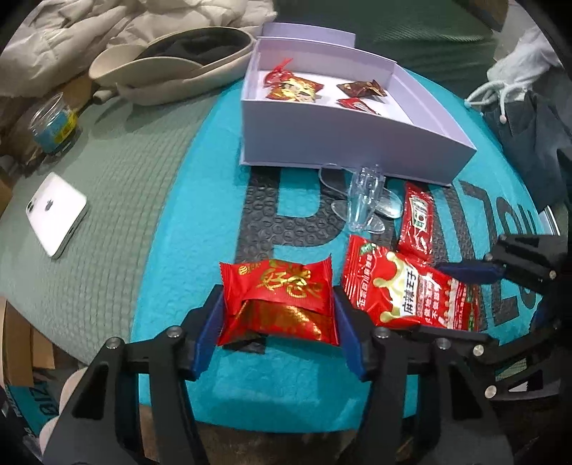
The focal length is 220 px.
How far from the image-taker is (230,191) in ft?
0.53

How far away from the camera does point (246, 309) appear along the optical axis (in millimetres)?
97

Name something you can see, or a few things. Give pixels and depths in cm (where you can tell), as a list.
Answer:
- white phone [55,215]
- beige hat [172,75]: 19.4 cm
- teal mat [200,200]: 15.7 cm
- glass jar [52,125]
- open lilac box [358,143]: 15.0 cm

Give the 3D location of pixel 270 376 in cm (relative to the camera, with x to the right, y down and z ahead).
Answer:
(-0.5, 8.2, 10.4)

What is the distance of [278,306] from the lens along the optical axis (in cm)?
9.5

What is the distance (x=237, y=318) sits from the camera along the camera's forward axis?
0.10 metres

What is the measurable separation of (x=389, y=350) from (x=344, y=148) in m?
0.14

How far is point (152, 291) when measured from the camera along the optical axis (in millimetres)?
123

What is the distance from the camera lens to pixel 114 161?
0.584 feet

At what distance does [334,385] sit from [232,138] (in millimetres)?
212

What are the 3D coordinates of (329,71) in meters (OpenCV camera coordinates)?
(0.078, -0.247, 0.269)

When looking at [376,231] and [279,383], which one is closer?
[279,383]

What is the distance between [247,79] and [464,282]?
9.00 inches

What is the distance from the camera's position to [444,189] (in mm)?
185

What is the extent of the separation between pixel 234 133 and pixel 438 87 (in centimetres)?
56.7

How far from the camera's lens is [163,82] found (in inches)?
7.72

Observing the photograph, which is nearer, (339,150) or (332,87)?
(339,150)

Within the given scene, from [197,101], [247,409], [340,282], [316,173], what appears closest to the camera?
[247,409]
